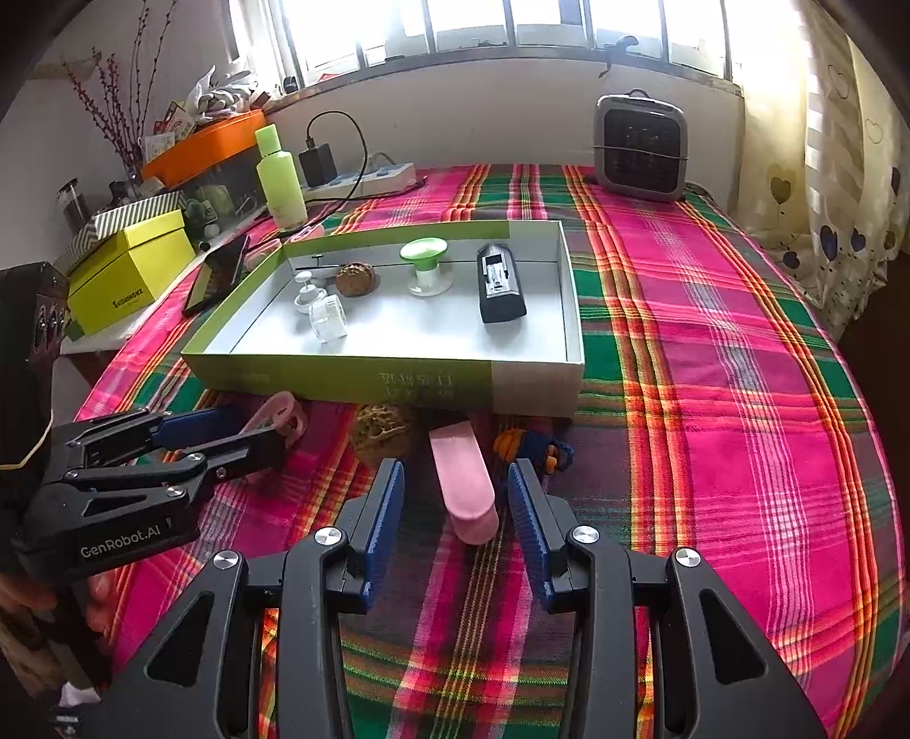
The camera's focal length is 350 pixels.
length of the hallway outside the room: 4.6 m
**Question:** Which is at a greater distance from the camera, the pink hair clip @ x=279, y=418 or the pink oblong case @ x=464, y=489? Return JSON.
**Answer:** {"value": "pink hair clip"}

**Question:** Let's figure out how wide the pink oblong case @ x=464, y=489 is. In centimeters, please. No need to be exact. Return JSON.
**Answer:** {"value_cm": 2}

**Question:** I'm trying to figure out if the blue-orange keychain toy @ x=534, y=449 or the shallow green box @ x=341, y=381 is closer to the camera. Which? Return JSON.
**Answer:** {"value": "blue-orange keychain toy"}

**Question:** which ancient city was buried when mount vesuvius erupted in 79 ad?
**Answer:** pompeii

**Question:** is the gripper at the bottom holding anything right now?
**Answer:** no, its jaws are open and empty

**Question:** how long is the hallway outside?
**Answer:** 4.6 m

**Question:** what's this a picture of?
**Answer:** a robot gripper's view of a table with a bright plaid cloth, with an open shallow box and various small items on it.

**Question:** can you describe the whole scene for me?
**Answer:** a table covered in a colorful plaid cloth sits below a barred window, with a shallow box holding a few small items in the middle. more little objects lie in front of the box, and there's a bottle, a power strip and some storage boxes toward the back left. black gripper jaws with blue pads reach in from the bottom, and another gripper shows at the left edge.

